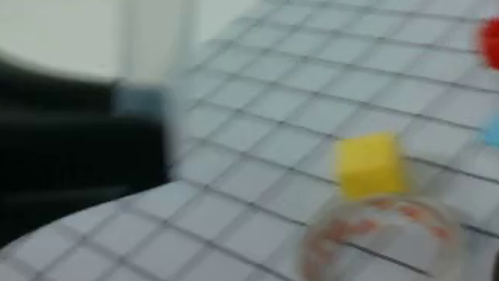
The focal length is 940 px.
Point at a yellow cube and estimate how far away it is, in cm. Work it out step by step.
Pixel: (367, 163)
Opposite edges: (337, 170), (399, 161)
Size in pixels = √((399 − 337)² + (170 − 161)²) = 63 px
Actual size ≈ 3.3 cm
Depth = focal length × actual size / size in pixels = 940 × 3.3 / 63 = 49.2 cm
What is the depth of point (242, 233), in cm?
54.9
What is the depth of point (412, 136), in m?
0.570
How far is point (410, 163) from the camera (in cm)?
54.9
